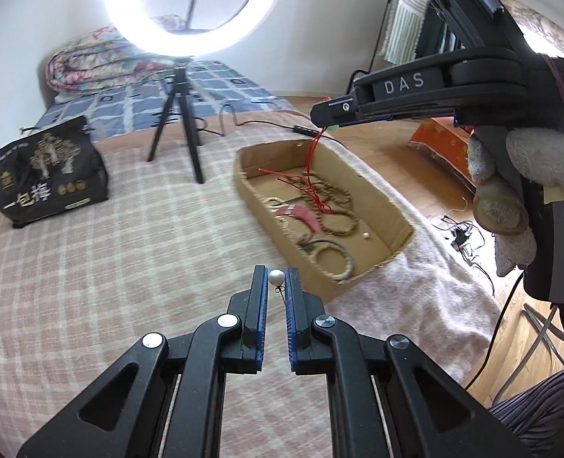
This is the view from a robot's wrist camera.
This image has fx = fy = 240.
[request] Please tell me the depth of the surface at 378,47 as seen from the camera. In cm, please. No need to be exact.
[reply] roughly 140 centimetres
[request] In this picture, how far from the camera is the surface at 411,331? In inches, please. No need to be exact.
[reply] roughly 11 inches
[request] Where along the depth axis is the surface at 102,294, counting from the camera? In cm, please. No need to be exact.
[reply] roughly 23 centimetres
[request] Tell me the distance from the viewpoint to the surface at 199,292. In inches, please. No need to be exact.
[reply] roughly 10 inches
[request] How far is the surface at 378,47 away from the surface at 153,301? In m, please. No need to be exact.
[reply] roughly 2.11 metres
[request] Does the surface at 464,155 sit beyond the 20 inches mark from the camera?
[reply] yep
